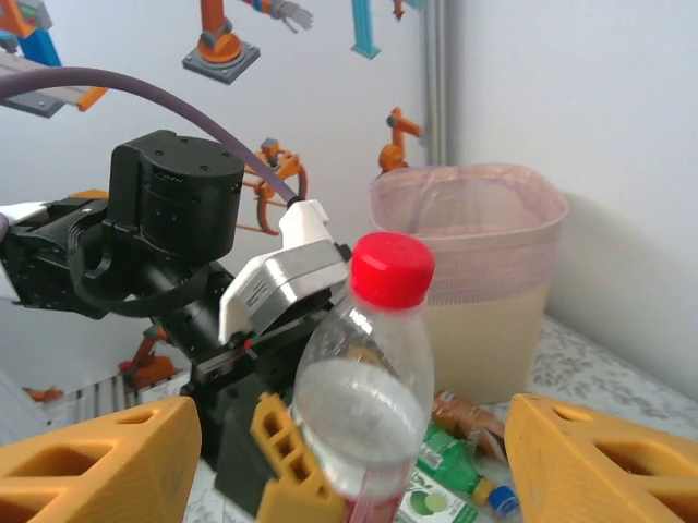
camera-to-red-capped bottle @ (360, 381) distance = 17.5 centimeters
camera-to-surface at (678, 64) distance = 53.0 centimeters
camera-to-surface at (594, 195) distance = 68.7 centimeters
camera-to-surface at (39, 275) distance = 26.1 centimeters
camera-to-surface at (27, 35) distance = 56.6 centimeters
